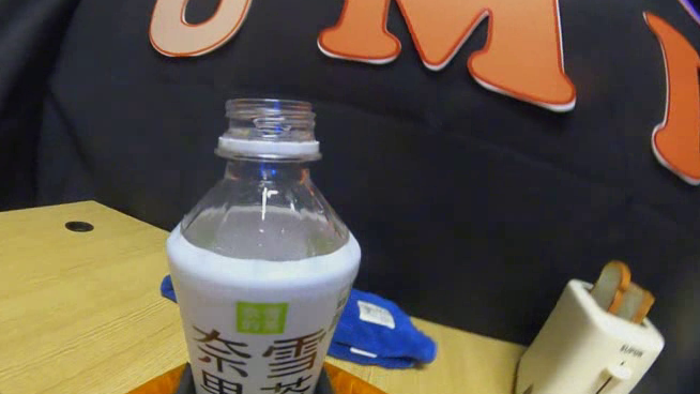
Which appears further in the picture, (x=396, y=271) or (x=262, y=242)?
(x=396, y=271)

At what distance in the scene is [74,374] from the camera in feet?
0.59

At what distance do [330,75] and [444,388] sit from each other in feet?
1.55

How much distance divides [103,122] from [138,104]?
0.13 metres

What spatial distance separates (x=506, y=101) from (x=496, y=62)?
0.184 feet

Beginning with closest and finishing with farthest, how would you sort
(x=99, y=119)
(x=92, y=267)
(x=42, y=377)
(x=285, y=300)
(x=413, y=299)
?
(x=285, y=300), (x=42, y=377), (x=92, y=267), (x=413, y=299), (x=99, y=119)

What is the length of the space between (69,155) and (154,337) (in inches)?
26.93

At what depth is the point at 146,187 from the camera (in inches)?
22.53

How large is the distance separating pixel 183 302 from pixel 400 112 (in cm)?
40.2

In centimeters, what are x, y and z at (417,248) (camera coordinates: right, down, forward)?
(9.5, 7.7, 45.8)

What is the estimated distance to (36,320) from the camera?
0.21 meters

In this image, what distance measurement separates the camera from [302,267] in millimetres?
80

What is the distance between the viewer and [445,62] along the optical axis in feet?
1.31

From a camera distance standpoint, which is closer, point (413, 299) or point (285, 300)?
point (285, 300)

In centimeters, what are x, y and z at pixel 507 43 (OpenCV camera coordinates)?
(22.1, -22.1, 36.8)

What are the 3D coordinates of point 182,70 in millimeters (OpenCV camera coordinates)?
(-282, -268, 524)

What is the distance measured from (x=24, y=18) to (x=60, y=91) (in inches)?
11.13

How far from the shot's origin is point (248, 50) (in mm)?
484

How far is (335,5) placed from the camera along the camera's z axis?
0.44m

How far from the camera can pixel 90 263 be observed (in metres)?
0.36

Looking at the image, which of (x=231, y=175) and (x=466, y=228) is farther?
(x=466, y=228)

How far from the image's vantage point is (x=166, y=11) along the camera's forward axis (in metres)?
0.53

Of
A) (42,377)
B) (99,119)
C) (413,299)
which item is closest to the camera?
(42,377)
